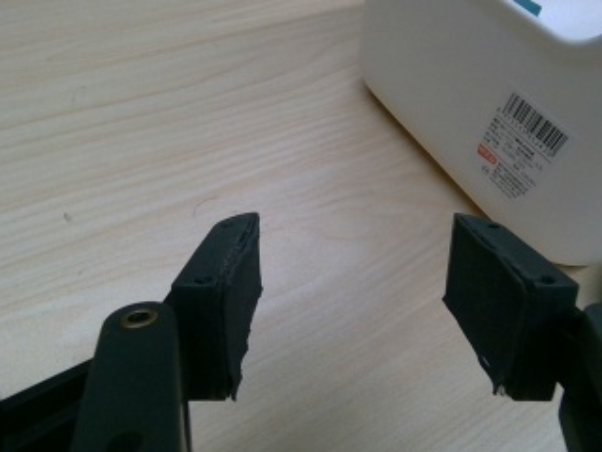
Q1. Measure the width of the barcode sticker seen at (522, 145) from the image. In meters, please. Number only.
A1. 0.03

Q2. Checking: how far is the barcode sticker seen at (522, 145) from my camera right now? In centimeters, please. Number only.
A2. 14

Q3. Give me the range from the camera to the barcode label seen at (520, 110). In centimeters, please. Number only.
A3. 14

